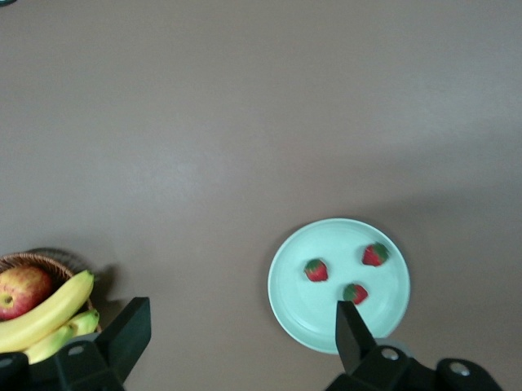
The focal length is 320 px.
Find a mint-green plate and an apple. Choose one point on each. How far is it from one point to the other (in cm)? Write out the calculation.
Mint-green plate: pixel (303, 305), depth ≈ 47.5 cm
Apple: pixel (26, 285), depth ≈ 44.1 cm
Offset in the image plane ≈ 39.6 cm
Depth offset = 47.5 - 44.1 = 3.4 cm
Distance = √(offset in the image plane² + depth offset²) = √(39.6² + 3.4²) = 39.7 cm
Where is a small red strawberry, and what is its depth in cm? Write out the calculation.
Position in the image: (316, 272)
Edge pixels: (304, 270), (326, 270)
Size in pixels = 326 - 304 = 22 px
Physical size ≈ 3.1 cm
Depth = focal length · physical size / size in pixels = 320 · 3.1 / 22 = 45.1 cm
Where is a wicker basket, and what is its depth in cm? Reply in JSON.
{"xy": [60, 273], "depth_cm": 48.2}
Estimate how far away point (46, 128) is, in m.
0.480
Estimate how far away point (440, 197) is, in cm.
45.1
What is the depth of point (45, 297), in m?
0.459
